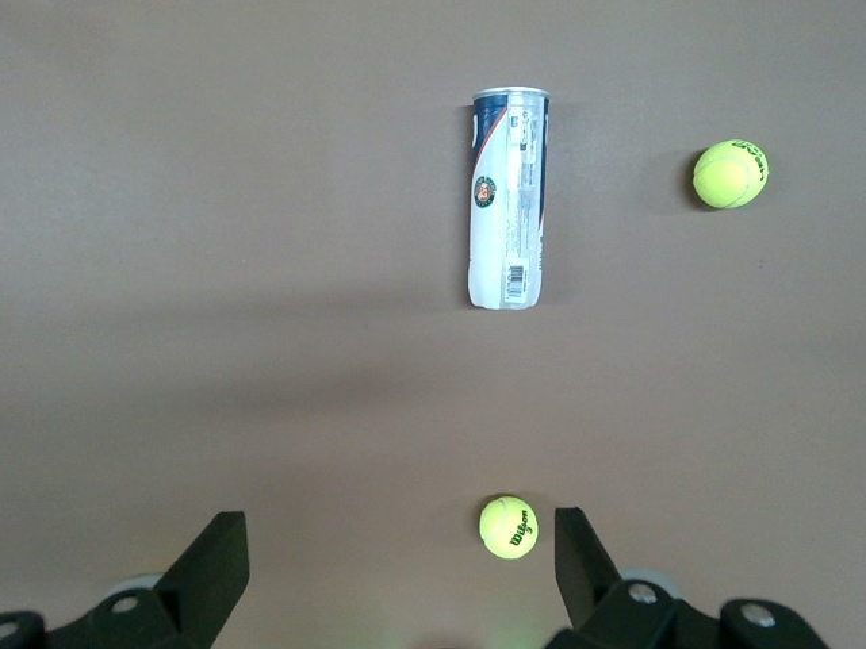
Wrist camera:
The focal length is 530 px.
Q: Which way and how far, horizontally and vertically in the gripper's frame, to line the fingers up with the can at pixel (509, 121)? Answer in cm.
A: 8.2 centimetres to the right, 21.3 centimetres up.
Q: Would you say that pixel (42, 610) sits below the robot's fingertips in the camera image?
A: Yes.
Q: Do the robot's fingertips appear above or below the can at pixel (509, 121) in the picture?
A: Below.
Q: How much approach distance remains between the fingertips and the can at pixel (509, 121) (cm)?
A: 34.9 centimetres.
